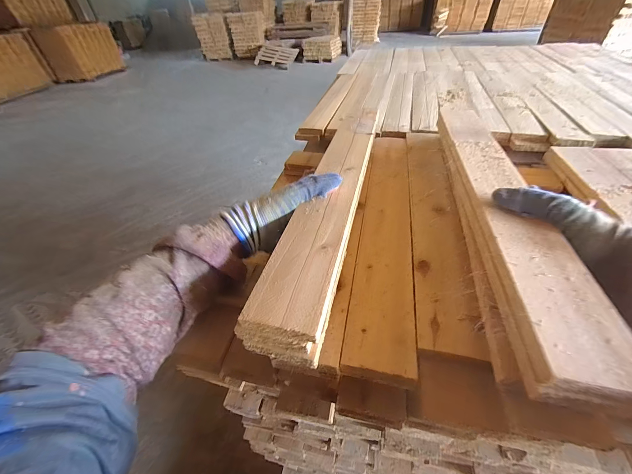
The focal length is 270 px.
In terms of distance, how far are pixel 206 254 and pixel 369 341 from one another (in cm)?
17.3

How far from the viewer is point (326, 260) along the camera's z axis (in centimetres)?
24.5

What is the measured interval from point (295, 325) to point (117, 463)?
17.1 centimetres

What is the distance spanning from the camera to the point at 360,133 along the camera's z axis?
0.46 m

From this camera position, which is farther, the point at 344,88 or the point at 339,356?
the point at 344,88

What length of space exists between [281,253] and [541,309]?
0.20 m

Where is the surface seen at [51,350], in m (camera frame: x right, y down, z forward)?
(-0.203, 0.087, 0.210)

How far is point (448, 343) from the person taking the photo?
23.7 cm

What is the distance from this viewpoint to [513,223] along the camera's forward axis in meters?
0.27

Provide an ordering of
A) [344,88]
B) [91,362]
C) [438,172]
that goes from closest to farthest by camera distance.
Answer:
[91,362]
[438,172]
[344,88]

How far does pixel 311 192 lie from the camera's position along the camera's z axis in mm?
312

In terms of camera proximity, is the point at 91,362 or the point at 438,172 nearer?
the point at 91,362

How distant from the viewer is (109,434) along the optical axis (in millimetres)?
203

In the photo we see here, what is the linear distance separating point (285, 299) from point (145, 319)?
0.13 m

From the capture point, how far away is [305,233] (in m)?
0.28

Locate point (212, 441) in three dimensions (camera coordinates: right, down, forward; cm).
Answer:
(-63.7, 125.7, 168.9)

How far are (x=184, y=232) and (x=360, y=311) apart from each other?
0.629 feet

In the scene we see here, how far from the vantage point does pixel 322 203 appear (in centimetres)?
31.1

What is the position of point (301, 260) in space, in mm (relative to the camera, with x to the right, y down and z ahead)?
(-13, 21, 247)

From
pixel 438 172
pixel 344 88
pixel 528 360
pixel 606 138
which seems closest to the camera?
pixel 528 360

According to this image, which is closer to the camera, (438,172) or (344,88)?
(438,172)

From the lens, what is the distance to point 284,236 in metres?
0.28

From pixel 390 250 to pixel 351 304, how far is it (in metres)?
0.09
